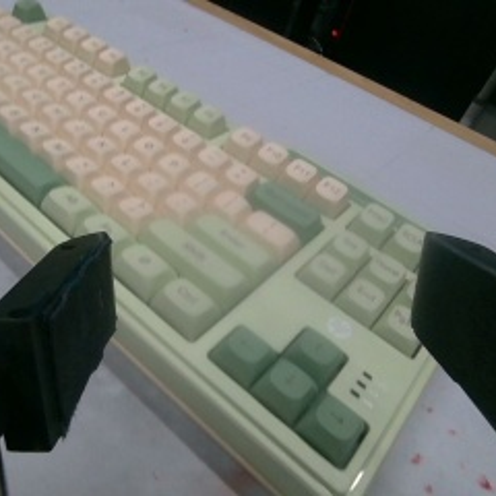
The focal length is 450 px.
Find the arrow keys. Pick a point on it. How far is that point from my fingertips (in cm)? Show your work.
Where the fingertips would meet: at (264, 274), depth ~ 11.2 cm
Arrow keys: at (292, 389), depth ~ 14.9 cm
Ahead = object depth - fingertip depth = 14.9 - 11.2 = 3.7 cm
Right of the fingertips ~ 1.2 cm
Down from the fingertips ~ 4.0 cm
Straight-line distance = sqrt(ahead**2 + right**2 + down**2) = sqrt(3.7**2 + 1.2**2 + 4.0**2) = 5.6 cm
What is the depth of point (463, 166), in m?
0.38
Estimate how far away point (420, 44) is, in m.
1.57
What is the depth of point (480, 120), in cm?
150.7
